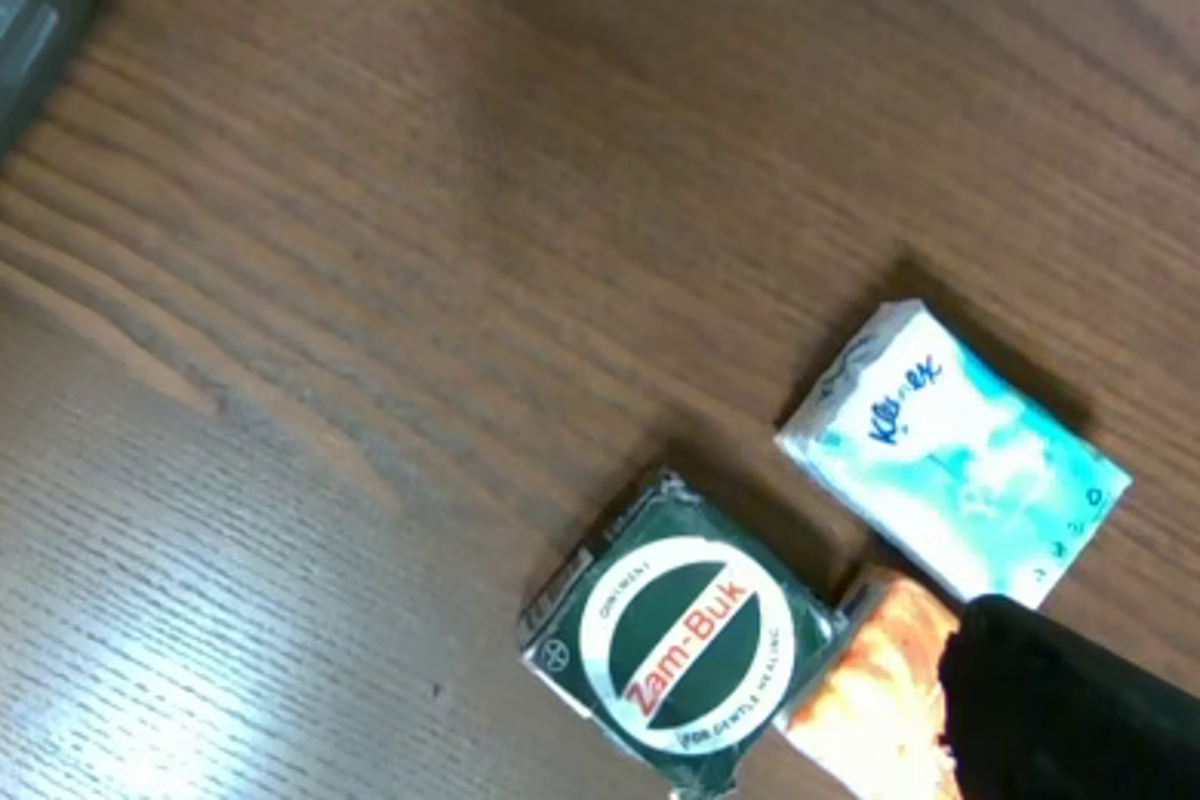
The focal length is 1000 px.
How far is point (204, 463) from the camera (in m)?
0.28
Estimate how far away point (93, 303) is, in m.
0.28
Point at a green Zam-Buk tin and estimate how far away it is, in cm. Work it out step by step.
Position in the image: (675, 629)
Endpoints: (581, 548), (770, 719)
Size in pixels = √((770 - 581)² + (719 - 548)²) = 255 px
Real size ≈ 6.5 cm
Distance = focal length · real size / size in pixels = 1000 · 6.5 / 255 = 25.5 cm
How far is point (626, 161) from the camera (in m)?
0.29
